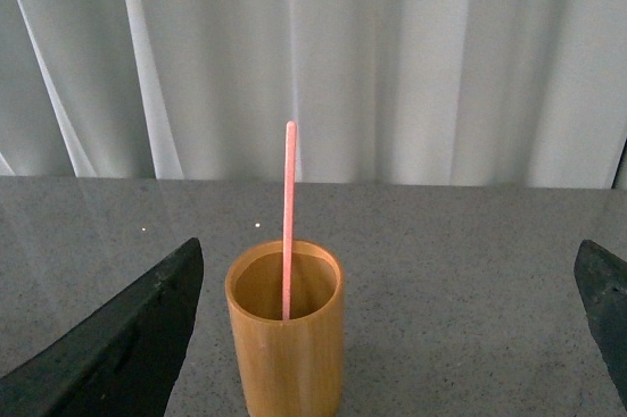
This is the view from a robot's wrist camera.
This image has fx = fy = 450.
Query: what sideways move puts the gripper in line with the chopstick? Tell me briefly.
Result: About 1.9 inches to the left.
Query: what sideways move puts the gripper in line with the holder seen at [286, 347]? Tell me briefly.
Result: About 1.8 inches to the left.
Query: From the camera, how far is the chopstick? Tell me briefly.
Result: Roughly 13.2 inches from the viewpoint.
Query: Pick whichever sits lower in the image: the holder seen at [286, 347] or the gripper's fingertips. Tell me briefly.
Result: In the image, the holder seen at [286, 347] appears lower than the gripper's fingertips.
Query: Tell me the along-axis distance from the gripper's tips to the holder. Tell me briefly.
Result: 4.4 inches from the fingertips.
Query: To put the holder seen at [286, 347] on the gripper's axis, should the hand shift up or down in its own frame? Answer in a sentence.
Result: Move down.
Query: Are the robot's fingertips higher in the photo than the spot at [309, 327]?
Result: Yes.
